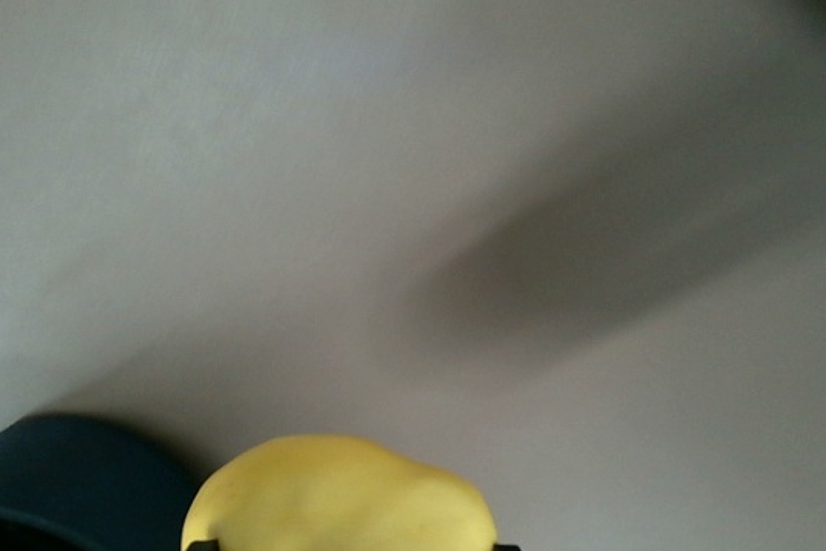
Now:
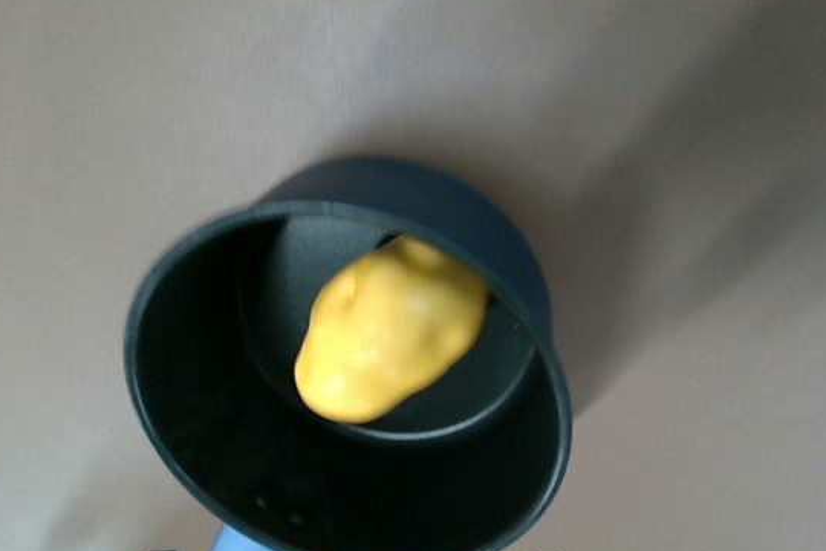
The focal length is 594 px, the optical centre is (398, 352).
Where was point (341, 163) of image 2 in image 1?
[79, 437]
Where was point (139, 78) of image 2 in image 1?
out of view
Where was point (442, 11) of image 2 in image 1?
[163, 378]
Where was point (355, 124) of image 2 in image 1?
[97, 410]
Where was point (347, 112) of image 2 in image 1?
[93, 403]
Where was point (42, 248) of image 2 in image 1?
out of view
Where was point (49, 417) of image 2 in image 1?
out of view
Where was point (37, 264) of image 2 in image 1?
out of view
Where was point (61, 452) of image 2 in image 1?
out of view
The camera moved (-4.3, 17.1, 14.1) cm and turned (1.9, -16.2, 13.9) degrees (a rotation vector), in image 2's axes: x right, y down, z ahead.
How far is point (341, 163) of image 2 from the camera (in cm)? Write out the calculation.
Match in image 1: (79, 437)
Lens distortion: small
Corrected for the turn = (79, 437) rotated by (-1.9, 16.2, -13.9) degrees = (297, 497)
Disparity in y = 497 - 163 = 334 px
Pixels from centre = 497 - 352 = 145 px
Depth = (focal length * move down - pixels from centre * move ahead) / disparity = (594 * 17.1 - 145 * 14.1) / 334 = (10157.4 - 2044.5) / 334 = 8112.9 / 334 = 24.3 cm
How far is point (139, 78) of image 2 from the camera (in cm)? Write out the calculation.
Match in image 1: out of view, so can't triangulate
Depth ≈ 25.6 cm
